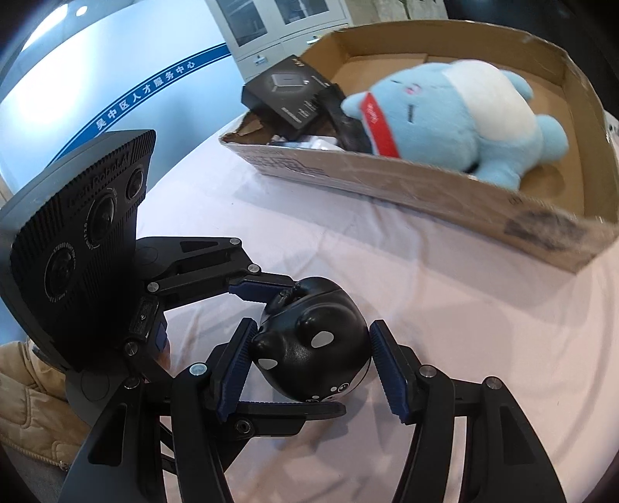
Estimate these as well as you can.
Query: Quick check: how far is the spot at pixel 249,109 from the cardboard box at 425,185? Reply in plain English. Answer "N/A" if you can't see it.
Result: Going straight from the spot at pixel 249,109 to the cardboard box at 425,185 covers 25.1 centimetres.
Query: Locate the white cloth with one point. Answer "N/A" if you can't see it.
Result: 387,271
